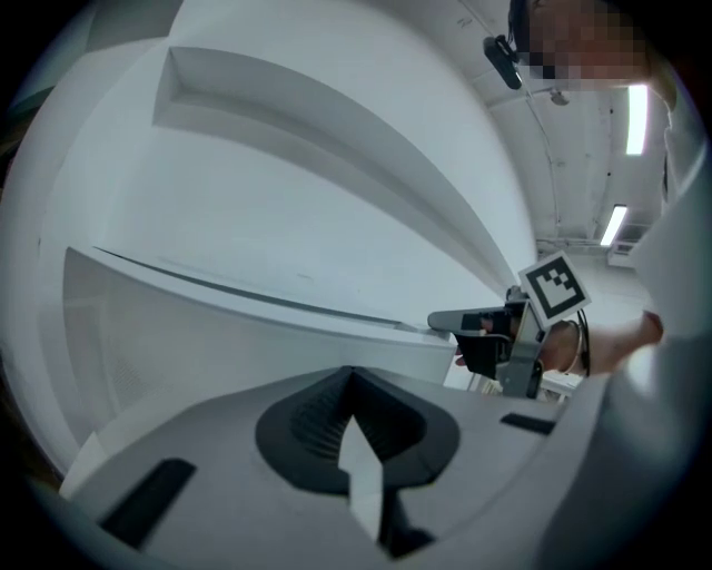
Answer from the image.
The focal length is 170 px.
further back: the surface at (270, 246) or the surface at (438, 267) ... The surface at (438, 267).
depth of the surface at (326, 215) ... 45.0 centimeters.
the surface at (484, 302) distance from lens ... 113.8 centimeters.
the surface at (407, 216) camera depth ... 60.9 centimeters.
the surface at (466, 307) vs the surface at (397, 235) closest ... The surface at (397, 235).
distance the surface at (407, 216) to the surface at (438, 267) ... 29.7 centimeters.
